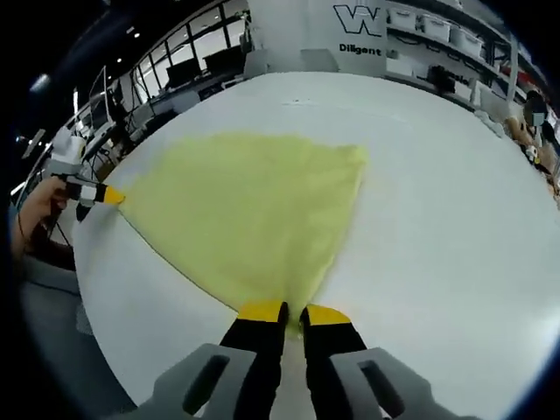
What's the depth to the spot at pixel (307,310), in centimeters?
9.5 centimeters.
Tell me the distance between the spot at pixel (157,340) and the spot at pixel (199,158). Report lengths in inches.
9.9 inches.
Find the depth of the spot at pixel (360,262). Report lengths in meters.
0.131 meters.
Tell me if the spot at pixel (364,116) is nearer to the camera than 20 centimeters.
No.
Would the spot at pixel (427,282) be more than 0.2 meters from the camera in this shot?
No.
